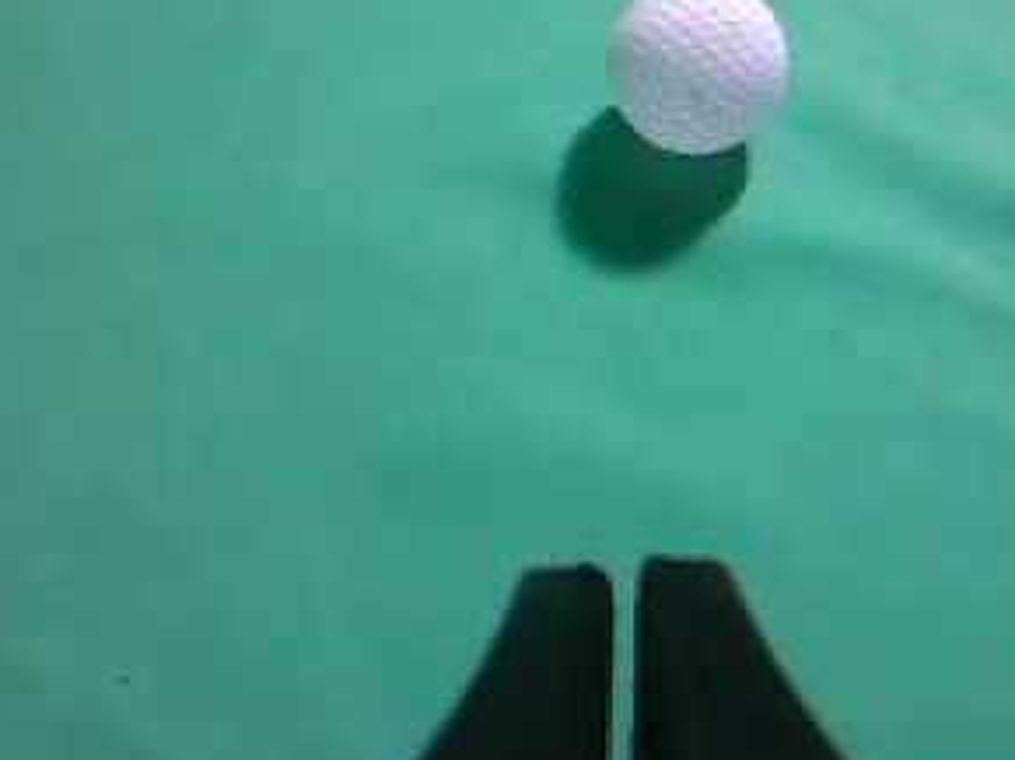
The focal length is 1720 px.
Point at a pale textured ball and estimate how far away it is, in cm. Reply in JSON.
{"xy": [701, 57], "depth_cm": 36.4}
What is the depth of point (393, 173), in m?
0.39
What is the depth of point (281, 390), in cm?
35.6
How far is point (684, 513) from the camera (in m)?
0.34
